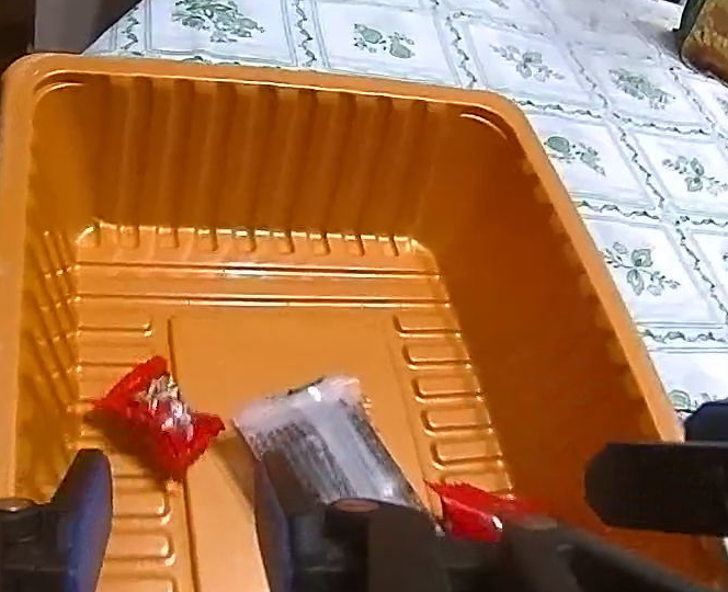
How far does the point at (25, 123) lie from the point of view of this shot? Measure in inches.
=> Approximately 10.0 in
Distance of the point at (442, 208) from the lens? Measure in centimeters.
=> Approximately 35.8 cm
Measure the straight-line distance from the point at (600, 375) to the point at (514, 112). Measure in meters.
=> Approximately 0.127 m
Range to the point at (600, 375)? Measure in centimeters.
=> Approximately 27.8 cm
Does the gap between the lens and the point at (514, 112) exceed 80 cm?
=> Nope
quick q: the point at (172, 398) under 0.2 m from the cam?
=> Nope
